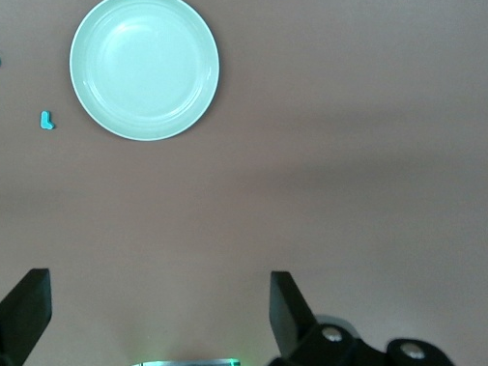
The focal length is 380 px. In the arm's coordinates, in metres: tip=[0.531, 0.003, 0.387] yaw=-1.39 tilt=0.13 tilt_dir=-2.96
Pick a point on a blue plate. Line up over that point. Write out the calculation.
Blue plate: at (144, 55)
Spot straight below the gripper: (178, 120)
Gap right in the image: about -0.046 m
Gap up in the image: about 0.090 m
Image right, in the arm's axes = (cos(yaw), sin(yaw)) = (cos(-1.39), sin(-1.39)) = (0.180, -0.984)
Image up, in the arm's axes = (-sin(yaw), cos(yaw)) = (0.984, 0.180)
Move = gap right * image right + gap up * image up = -0.046 * (0.180, -0.984) + 0.090 * (0.984, 0.180) = (0.080, 0.061) m
Target = tip + move = (0.531, 0.003) + (0.080, 0.061) = (0.611, 0.064) m
Distance to move = sqrt(0.080^2 + 0.061^2) = 0.101 m
Lined up before the move (within 0.02 m)? 0.101 >= 0.02, so no
